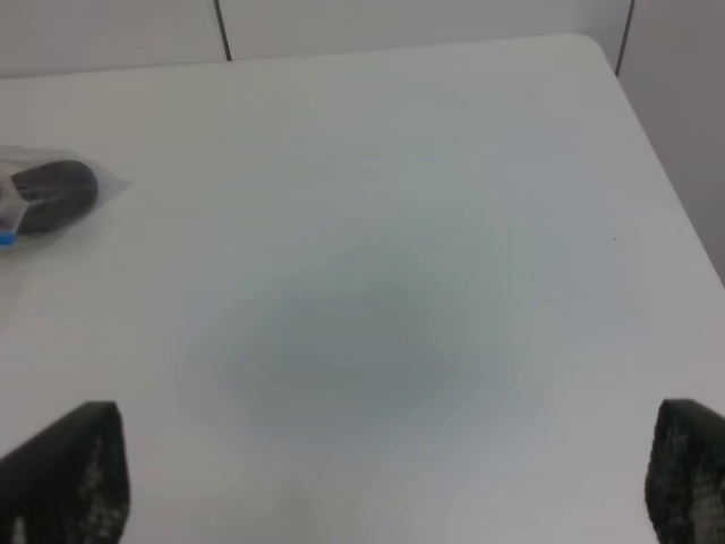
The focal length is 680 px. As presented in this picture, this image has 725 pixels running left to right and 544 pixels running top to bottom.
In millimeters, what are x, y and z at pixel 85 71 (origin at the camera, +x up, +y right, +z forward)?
(190, -255, 641)

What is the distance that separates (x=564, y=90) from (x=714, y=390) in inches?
11.83

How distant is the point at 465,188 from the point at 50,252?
0.304 m

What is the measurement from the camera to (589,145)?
1.776 ft

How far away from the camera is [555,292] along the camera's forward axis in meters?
0.445

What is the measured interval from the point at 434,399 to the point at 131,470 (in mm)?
173

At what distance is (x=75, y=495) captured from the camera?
10.2cm

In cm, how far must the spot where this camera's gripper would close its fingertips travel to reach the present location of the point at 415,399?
28.2

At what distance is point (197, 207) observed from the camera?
0.513m

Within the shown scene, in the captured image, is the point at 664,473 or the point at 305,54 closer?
the point at 664,473

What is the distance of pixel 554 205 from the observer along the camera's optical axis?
1.636 ft

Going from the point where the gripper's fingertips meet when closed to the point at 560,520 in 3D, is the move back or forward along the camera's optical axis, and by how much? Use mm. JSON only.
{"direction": "forward", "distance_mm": 229}

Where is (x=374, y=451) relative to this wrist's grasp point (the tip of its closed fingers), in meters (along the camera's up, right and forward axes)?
(-0.066, 0.003, 0.258)

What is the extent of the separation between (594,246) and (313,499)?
0.840 ft

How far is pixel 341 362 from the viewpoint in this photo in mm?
417

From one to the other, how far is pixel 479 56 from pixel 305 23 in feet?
0.534

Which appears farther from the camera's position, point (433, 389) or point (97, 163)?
point (97, 163)

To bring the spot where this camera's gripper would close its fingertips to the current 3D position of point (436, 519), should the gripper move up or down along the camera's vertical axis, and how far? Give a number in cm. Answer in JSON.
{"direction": "down", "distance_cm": 9.4}

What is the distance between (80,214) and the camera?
1.684ft

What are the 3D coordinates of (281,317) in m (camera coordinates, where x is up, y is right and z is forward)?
(-0.027, -0.051, 0.441)

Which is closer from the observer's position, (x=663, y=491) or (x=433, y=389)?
(x=663, y=491)

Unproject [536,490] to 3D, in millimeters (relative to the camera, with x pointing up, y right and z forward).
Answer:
(-112, 92, 359)

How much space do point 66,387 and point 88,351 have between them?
2.6cm

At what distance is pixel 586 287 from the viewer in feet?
1.468

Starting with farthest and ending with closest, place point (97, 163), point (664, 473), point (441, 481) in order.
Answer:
point (97, 163) > point (441, 481) > point (664, 473)

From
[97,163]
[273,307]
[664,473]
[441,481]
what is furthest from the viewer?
[97,163]

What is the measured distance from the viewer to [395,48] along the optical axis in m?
0.650
